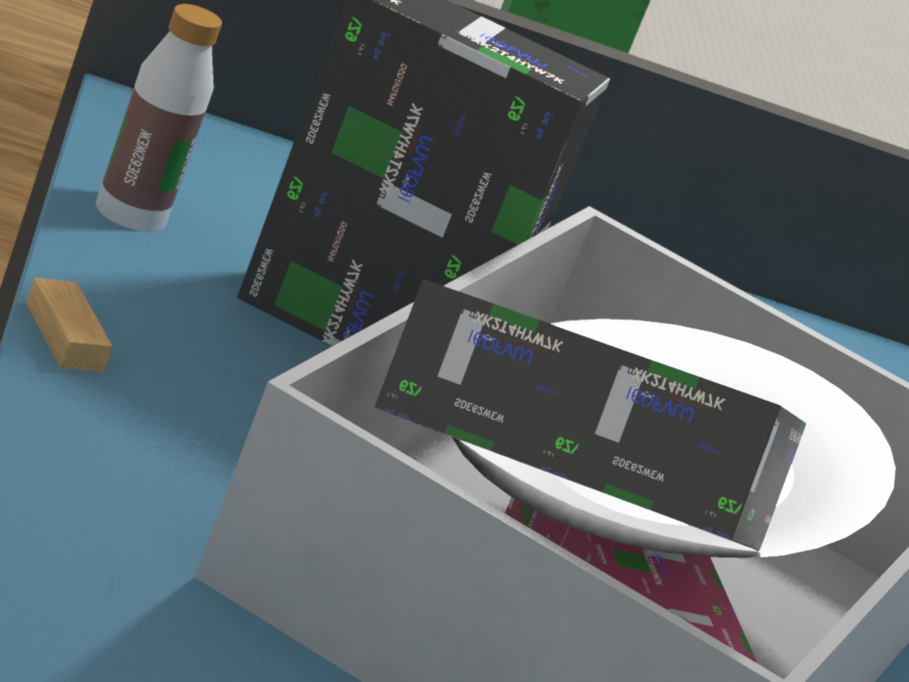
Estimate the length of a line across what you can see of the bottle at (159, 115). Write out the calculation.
Real size: about 4.6 cm
Edge pixels: (128, 105), (199, 129)
Apparent size = sqrt((199 - 128)^2 + (129 - 105)^2) = 75 px
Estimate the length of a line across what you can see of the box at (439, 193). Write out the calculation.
Real size: about 15.6 cm
Edge pixels: (296, 134), (536, 234)
Apparent size = sqrt((536 - 296)^2 + (234 - 134)^2) = 260 px
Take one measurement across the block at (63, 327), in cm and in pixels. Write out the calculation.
Real size: about 3.2 cm
Edge pixels: (44, 338), (92, 311)
Apparent size = sqrt((92 - 44)^2 + (338 - 311)^2) = 55 px
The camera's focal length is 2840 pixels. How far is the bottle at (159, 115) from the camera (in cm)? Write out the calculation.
Depth = focal length * real size / apparent size = 2840 * 4.6 / 75 = 174.2 cm
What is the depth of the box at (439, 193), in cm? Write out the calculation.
Depth = focal length * real size / apparent size = 2840 * 15.6 / 260 = 170.4 cm
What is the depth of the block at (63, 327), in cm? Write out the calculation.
Depth = focal length * real size / apparent size = 2840 * 3.2 / 55 = 165.2 cm
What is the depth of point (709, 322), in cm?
172.5
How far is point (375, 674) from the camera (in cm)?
142.1
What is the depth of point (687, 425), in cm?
140.1
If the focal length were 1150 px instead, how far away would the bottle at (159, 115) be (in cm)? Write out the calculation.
Depth = focal length * real size / apparent size = 1150 * 4.6 / 75 = 70.5 cm
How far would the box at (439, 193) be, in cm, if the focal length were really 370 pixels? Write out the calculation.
Depth = focal length * real size / apparent size = 370 * 15.6 / 260 = 22.2 cm
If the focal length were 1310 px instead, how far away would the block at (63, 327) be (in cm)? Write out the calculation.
Depth = focal length * real size / apparent size = 1310 * 3.2 / 55 = 76.2 cm
